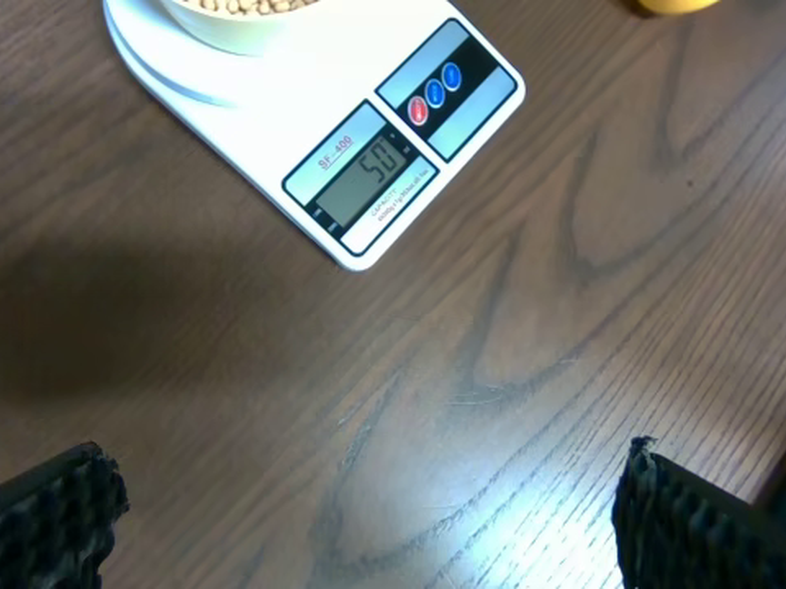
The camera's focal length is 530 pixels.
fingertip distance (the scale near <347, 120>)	223 millimetres
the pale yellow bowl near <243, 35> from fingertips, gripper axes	58 millimetres to the left, 73 millimetres up and 193 millimetres forward
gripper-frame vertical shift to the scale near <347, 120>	32 millimetres up
